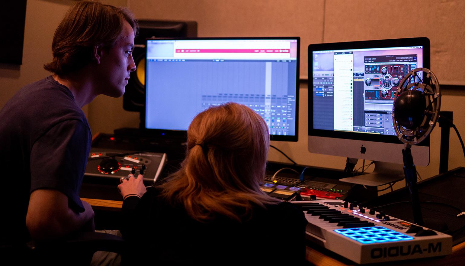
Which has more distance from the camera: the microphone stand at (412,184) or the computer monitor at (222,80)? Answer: computer monitor
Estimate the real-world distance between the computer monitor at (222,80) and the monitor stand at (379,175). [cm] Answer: 69.2
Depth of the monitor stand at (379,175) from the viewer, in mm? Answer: 2172
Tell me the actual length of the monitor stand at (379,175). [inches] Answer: 8.6
